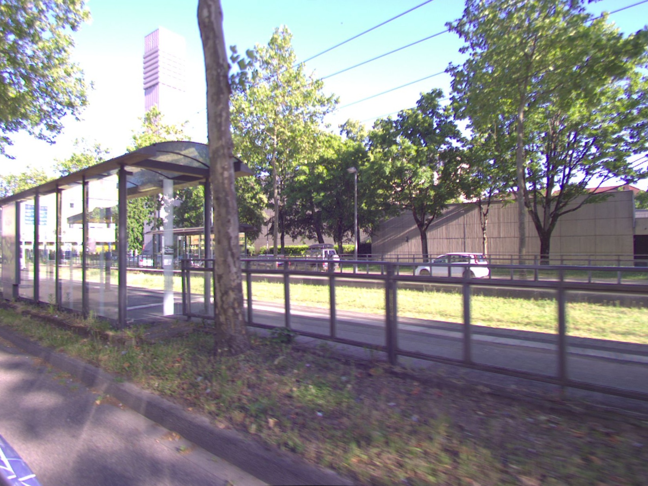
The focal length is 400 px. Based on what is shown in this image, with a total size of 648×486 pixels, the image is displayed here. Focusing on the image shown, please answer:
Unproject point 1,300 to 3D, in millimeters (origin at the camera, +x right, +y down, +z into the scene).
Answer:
(-8025, 1394, 9859)

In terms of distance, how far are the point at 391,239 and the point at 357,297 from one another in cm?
3124

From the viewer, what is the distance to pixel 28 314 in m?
7.67

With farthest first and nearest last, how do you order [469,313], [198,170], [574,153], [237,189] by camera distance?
[574,153], [469,313], [198,170], [237,189]

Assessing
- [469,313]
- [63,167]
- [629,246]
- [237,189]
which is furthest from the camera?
[63,167]

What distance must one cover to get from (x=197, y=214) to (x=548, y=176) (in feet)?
113

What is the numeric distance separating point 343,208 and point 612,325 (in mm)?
34188

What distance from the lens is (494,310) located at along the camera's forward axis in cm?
932

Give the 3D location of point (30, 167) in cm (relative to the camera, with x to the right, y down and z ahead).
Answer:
(-3322, -839, 4501)

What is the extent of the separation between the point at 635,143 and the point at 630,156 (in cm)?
313

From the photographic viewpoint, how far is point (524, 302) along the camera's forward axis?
10.9 metres

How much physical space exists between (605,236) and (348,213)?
21.6 metres

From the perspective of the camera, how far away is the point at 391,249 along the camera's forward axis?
42.9 meters

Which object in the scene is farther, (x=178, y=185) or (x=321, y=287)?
(x=321, y=287)

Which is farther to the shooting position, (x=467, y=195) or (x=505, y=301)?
(x=467, y=195)

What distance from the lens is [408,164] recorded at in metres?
28.0

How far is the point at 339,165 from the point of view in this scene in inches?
1338

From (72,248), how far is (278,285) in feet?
34.9

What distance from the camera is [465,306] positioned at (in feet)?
32.5

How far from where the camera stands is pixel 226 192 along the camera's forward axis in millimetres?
4266

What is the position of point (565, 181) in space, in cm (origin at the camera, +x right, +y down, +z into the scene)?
(1420, -349, 2407)

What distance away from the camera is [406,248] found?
41.9 metres
